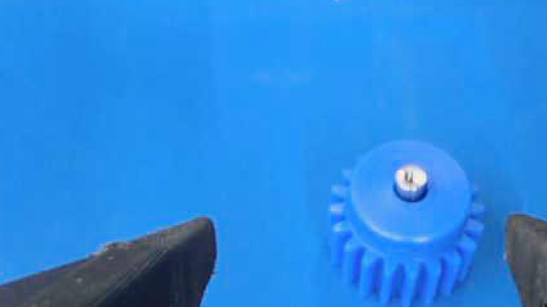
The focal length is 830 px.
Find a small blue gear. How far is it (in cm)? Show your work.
Location: (407, 210)
Endpoints: (331, 224), (482, 224)
Size in the image = 482 − 331 = 151 px
True size ≈ 6.2 cm
Depth = focal length × true size ÷ size in the image = 830 × 6.2 ÷ 151 = 34.1 cm
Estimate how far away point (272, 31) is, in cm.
43.2
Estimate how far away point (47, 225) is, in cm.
36.1
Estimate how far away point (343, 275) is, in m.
0.350
